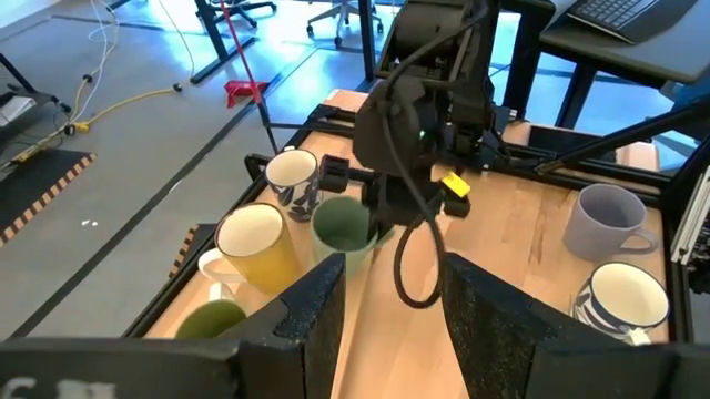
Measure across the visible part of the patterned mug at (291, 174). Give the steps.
Physical span ≈ 11.6 cm
Edges: (291, 147), (291, 217)
Span in the image = 217 − 147 = 70 px
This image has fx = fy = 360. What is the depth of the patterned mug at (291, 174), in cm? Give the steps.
Depth = focal length × physical span / span in the image = 360 × 11.6 / 70 = 59.7 cm
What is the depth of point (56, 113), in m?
2.650
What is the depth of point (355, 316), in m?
0.515
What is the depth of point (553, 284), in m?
0.558
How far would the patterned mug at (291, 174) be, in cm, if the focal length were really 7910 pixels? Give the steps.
Depth = focal length × physical span / span in the image = 7910 × 11.6 / 70 = 1310.8 cm
